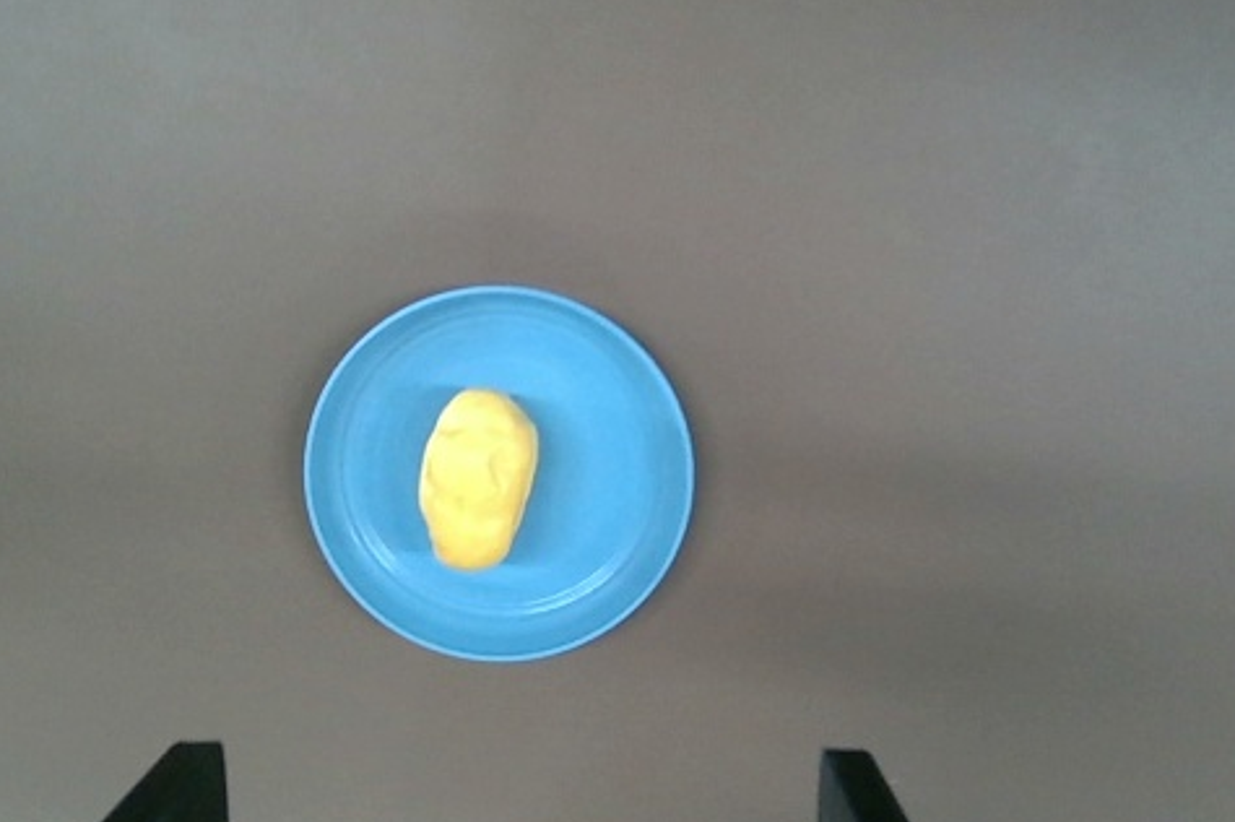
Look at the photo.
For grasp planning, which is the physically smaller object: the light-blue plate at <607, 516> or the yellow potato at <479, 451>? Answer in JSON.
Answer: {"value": "yellow potato"}
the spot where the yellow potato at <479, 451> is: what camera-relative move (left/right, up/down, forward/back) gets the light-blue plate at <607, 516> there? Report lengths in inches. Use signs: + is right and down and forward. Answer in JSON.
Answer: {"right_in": -2.4, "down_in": -1.5, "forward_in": -2.4}
